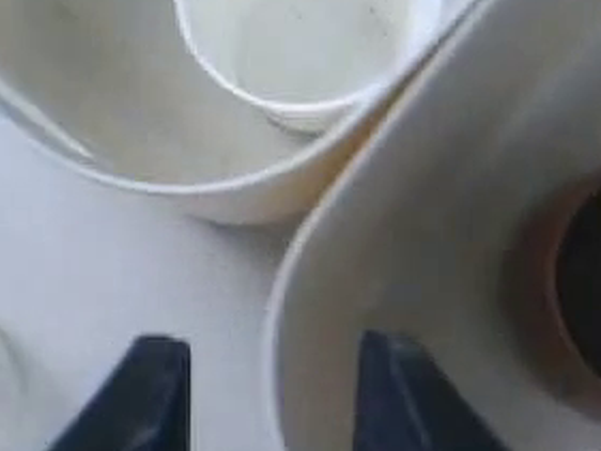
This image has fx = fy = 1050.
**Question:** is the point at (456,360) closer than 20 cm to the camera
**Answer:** no

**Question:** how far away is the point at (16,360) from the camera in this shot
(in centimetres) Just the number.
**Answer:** 35.9

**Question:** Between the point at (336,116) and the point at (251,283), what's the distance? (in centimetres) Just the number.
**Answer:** 8.3

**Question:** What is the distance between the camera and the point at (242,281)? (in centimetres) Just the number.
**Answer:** 35.6

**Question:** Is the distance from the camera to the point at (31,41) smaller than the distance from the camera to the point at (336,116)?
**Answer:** no

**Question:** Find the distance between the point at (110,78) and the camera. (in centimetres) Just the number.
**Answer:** 36.2

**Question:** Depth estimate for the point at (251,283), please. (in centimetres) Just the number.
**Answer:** 35.6

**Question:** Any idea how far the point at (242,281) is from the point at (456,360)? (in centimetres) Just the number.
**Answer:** 7.4

